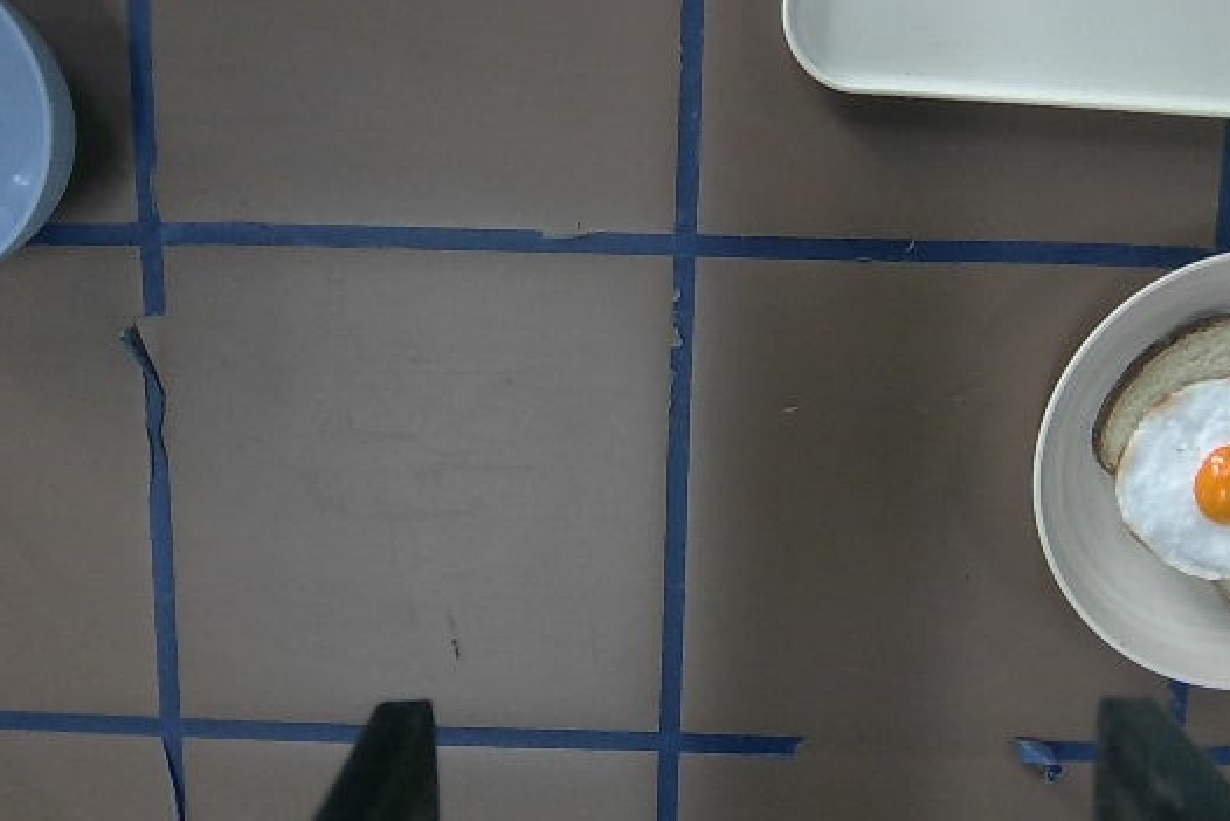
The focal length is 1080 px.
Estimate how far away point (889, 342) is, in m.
0.490
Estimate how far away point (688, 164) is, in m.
0.479
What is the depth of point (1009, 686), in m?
0.514
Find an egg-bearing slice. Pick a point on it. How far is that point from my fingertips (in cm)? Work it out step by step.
Where the fingertips would meet: pixel (756, 727), depth ≈ 16.0 cm
Egg-bearing slice: pixel (1224, 468), depth ≈ 46.5 cm
Ahead = object depth - fingertip depth = 46.5 - 16.0 = 30.5 cm
Right of the fingertips ≈ 22.4 cm
Down from the fingertips ≈ -0.2 cm
Total distance = √(ahead² + right² + down²) = √(30.5² + 22.4² + (-0.2)²) = 37.8 cm
